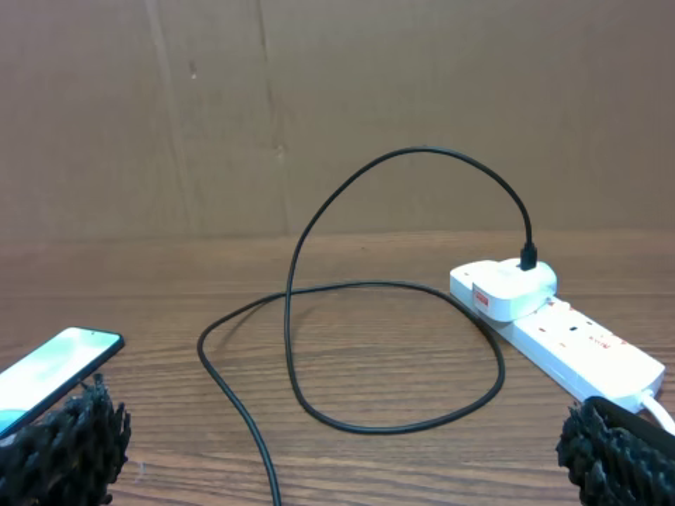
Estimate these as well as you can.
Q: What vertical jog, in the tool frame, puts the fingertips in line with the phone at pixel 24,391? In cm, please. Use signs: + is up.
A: -19.2
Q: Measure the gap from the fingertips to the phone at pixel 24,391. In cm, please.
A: 40.3
